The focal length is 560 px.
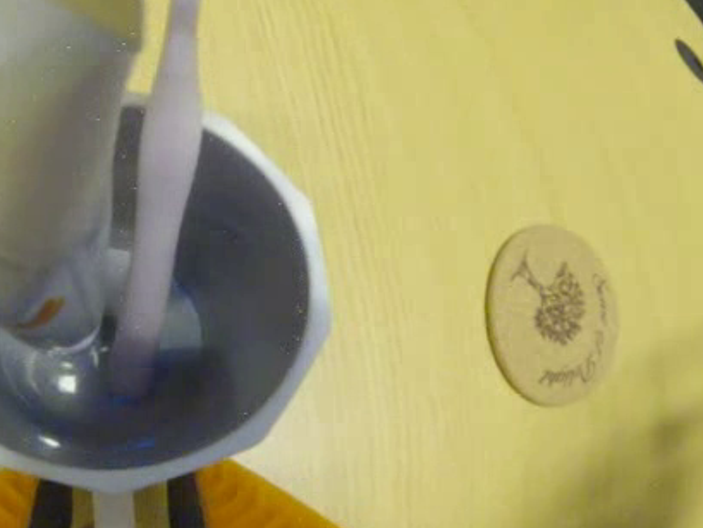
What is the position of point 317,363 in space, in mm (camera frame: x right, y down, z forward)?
(-11, 43, 209)

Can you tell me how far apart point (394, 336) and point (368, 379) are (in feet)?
0.074

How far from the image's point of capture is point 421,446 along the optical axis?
0.717ft

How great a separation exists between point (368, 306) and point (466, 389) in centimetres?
6.3

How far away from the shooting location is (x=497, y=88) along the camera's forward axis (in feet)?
0.987

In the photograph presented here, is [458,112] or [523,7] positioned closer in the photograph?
[458,112]

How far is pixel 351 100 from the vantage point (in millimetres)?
253

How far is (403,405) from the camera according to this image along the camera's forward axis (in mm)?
219

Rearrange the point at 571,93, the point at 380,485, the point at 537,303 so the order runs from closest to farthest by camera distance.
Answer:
the point at 380,485, the point at 537,303, the point at 571,93

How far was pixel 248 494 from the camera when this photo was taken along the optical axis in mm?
121

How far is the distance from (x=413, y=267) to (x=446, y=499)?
114mm

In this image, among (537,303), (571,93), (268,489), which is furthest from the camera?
(571,93)

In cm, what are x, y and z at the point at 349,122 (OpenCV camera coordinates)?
(0.2, -7.2, 24.8)

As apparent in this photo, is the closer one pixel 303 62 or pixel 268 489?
pixel 268 489

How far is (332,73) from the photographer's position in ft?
0.833

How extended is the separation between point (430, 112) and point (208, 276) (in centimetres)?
17.3

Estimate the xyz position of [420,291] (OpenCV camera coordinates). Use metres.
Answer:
(0.030, 0.013, 0.237)

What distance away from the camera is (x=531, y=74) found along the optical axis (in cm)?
32.1

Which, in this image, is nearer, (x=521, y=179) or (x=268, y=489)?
(x=268, y=489)

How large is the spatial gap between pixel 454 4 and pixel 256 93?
0.564 ft

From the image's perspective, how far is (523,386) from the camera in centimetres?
24.7

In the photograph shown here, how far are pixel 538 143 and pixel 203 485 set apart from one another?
0.265m

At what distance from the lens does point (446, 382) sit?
23.2 cm
